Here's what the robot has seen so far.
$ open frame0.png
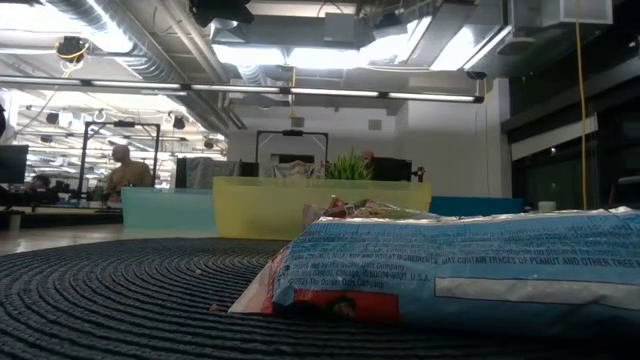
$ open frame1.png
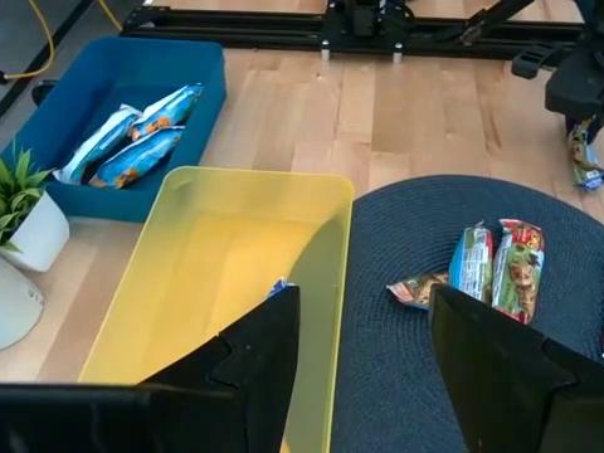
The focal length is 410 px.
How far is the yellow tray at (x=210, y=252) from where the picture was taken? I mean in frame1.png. 43.2 centimetres
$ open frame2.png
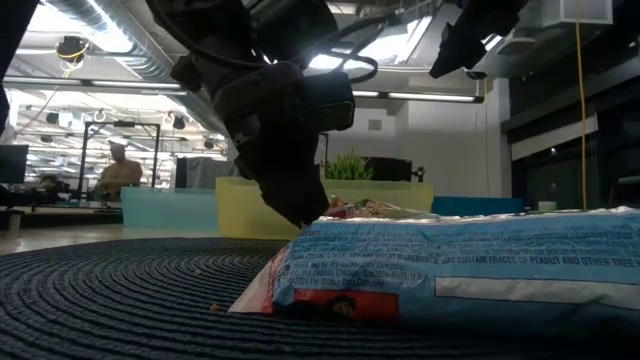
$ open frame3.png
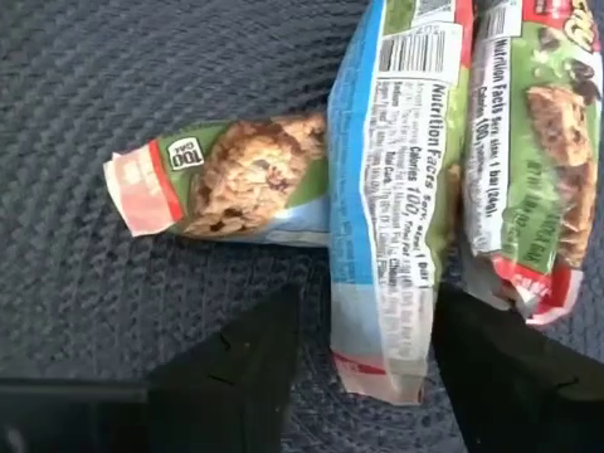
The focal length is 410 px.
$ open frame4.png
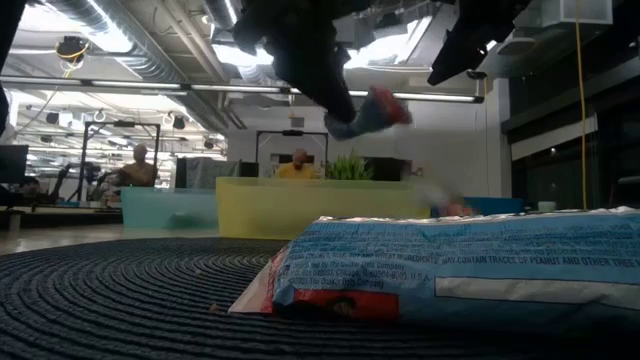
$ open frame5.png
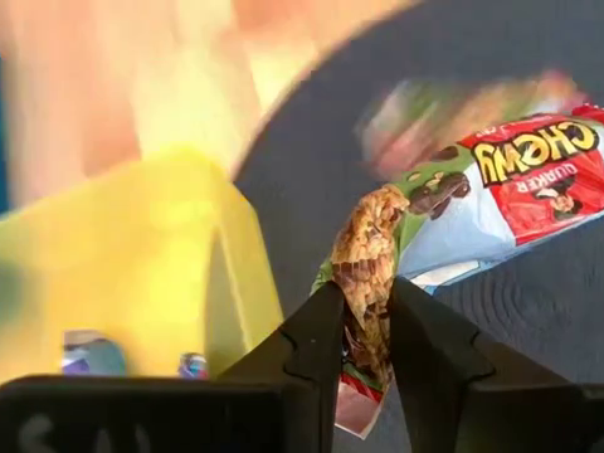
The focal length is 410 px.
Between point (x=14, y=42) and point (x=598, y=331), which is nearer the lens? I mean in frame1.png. point (x=598, y=331)
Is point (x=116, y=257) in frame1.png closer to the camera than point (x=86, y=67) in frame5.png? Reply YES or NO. NO
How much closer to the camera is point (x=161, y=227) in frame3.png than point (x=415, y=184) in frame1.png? 37.7 centimetres
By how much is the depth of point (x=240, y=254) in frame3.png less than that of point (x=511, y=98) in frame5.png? 10.5 centimetres
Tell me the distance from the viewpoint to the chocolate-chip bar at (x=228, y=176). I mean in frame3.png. 9.6 centimetres
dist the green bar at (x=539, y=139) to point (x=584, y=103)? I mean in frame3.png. 2.4 centimetres
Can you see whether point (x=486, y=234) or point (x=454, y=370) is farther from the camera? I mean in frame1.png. point (x=486, y=234)
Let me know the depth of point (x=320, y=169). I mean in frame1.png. 49.1 centimetres
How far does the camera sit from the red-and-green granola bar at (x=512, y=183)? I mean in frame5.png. 10.5 centimetres
